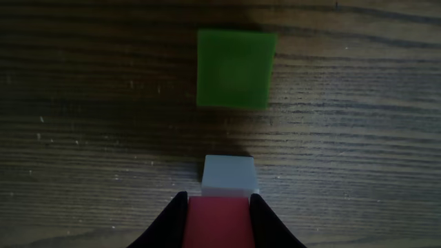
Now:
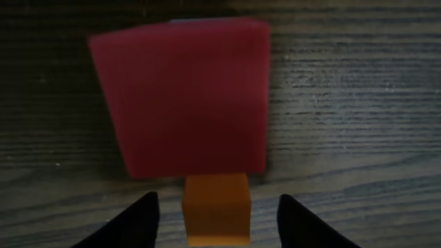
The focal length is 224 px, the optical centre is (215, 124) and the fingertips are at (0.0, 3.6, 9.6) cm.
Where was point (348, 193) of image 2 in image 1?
out of view
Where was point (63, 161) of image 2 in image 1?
[117, 225]
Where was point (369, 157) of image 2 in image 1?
[335, 236]
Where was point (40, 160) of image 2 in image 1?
[101, 224]
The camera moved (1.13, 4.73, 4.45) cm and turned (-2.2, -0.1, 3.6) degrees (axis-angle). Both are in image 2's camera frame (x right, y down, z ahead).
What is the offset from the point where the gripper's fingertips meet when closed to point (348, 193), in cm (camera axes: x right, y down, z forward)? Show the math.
Match in image 1: out of view, so can't triangulate
Depth by eye: about 11.2 cm
Right of the camera = (x - centre x) * depth / focal length = (348 - 215) * 11.2 / 224 = 6.6 cm
Down from the camera = (y - centre y) * depth / focal length = (193 - 124) * 11.2 / 224 = 3.4 cm
Offset = (right, down, depth) - fingertips = (6.6, 3.4, 11.2) - (0.0, 3.6, 9.6) = (6.6, -0.2, 1.6) cm
Between the fingers? no
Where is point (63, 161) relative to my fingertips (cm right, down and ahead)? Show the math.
Match in image 1: (117, 225)
Lens distortion: small
With the camera's turn undone = (117, 225) rotated by (2.2, 0.1, -3.6) degrees = (125, 221)
Shift in x = 125 - 63 = 62 px
Pixels from centre = 125 - 215 = -90 px
Depth = (focal length * move right - pixels from centre * move ahead) / shift = (224 * 1.13 - (-90) * 4.45) / 62 = (253.12 - (-400.5)) / 62 = 653.62 / 62 = 10.5 cm
Right of the camera = (x - centre x) * depth / focal length = (63 - 215) * 10.5 / 224 = -7.1 cm
Down from the camera = (y - centre y) * depth / focal length = (161 - 124) * 10.5 / 224 = 1.7 cm
Offset = (right, down, depth) - fingertips = (-7.1, 1.7, 10.5) - (0.0, 3.6, 9.6) = (-7.1, -1.9, 0.9) cm
Between the fingers? no
